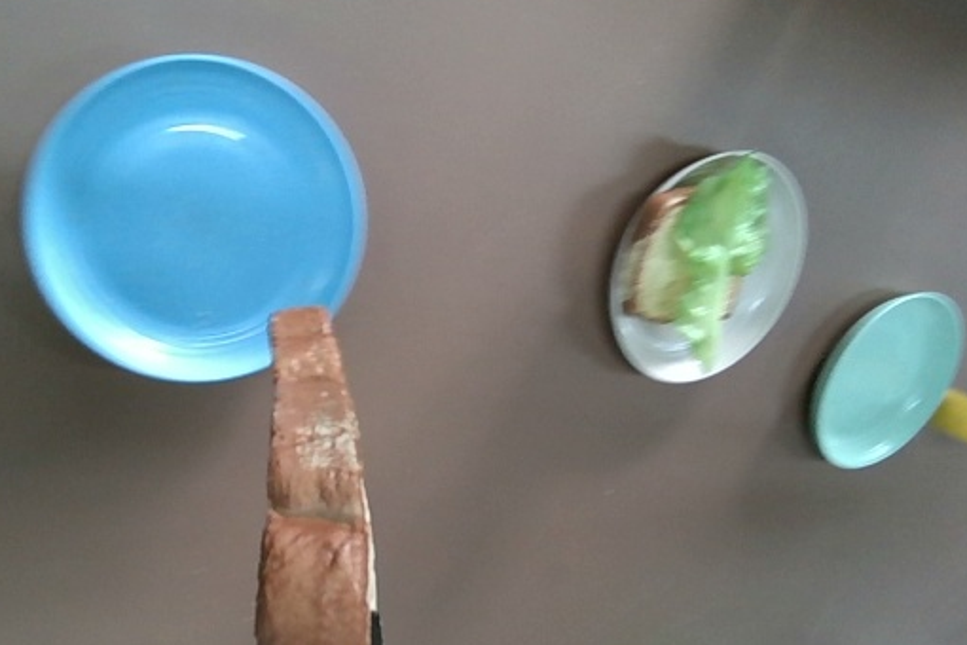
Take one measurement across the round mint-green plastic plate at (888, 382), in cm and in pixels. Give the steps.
Physical span ≈ 19.9 cm
Edges: (832, 463), (938, 294)
Span in the image = sqrt((938 - 832)^2 + (463 - 294)^2) = 199 px
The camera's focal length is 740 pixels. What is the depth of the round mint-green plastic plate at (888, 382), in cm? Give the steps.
Depth = focal length * physical span / span in the image = 740 * 19.9 / 199 = 74.0 cm
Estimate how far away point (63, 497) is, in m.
0.504
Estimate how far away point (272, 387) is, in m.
0.529
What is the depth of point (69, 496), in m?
0.505
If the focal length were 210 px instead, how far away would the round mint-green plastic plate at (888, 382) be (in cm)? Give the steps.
Depth = focal length * physical span / span in the image = 210 * 19.9 / 199 = 21.0 cm
